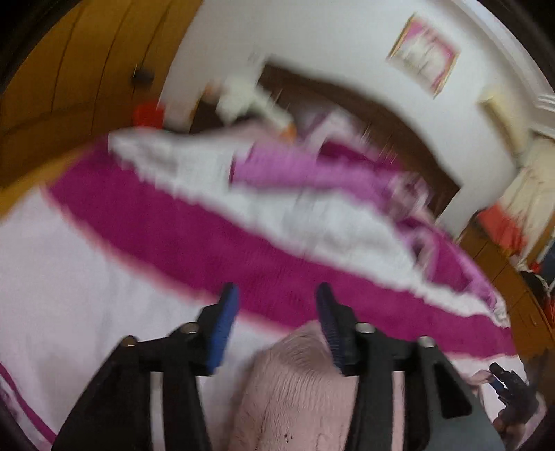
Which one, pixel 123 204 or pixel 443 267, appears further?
pixel 443 267

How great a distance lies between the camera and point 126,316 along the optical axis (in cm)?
14.8

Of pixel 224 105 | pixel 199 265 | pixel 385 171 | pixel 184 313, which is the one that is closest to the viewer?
pixel 184 313

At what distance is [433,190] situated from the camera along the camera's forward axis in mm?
1568

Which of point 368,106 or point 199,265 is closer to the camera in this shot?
point 199,265

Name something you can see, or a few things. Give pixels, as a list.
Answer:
- pale pink knitted garment [295,392]

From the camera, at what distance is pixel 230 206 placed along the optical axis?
376 millimetres

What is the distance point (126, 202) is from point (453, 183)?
232.6 cm

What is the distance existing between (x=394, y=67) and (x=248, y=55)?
1.228 m

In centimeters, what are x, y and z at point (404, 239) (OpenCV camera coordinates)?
(39.7, 2.0, 58.2)

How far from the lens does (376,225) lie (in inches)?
18.38

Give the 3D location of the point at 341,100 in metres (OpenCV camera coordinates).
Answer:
(0.499, -1.029, 1.383)

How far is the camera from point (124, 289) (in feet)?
0.551

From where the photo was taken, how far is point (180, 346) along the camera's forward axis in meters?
0.065

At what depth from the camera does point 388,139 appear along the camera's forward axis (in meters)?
1.460

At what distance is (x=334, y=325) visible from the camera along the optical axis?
0.273 feet

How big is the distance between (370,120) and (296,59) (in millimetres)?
781

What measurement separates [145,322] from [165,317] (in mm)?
21
